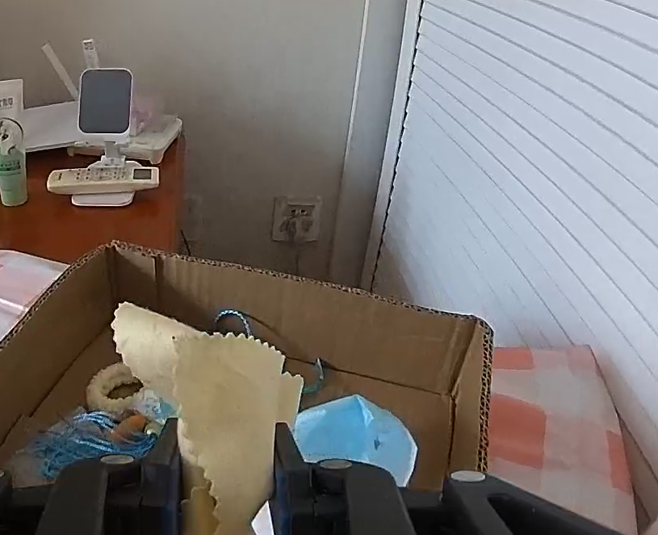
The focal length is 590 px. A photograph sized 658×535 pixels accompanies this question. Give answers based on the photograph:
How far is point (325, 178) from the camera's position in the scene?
104.5cm

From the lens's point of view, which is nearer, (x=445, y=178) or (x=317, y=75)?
(x=445, y=178)

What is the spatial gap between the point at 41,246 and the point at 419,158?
1.753ft

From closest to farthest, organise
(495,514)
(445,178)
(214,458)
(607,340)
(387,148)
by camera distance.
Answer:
(495,514) < (214,458) < (607,340) < (445,178) < (387,148)

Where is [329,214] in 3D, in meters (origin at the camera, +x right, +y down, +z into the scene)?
(0.002, -0.094, 1.079)

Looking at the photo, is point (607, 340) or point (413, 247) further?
point (413, 247)

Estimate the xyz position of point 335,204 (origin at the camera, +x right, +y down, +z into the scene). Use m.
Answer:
(0.012, -0.112, 1.073)

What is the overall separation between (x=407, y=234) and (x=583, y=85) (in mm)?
467

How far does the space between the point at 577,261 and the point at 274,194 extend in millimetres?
644

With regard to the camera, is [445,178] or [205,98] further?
[205,98]

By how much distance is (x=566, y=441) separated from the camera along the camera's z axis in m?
0.379

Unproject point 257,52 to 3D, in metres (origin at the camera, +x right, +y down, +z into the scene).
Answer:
(-0.103, -0.336, 0.899)

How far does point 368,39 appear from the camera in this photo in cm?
90.1

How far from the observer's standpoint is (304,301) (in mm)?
377

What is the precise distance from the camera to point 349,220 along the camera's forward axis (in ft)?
3.521

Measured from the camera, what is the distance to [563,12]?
492mm

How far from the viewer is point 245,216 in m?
1.063

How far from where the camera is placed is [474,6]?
0.668 metres

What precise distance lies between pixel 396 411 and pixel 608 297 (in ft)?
0.697

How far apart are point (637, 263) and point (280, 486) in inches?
15.75

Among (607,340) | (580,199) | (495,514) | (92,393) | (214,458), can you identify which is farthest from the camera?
(580,199)

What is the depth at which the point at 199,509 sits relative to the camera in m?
0.103

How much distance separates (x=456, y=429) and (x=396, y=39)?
71.4 centimetres
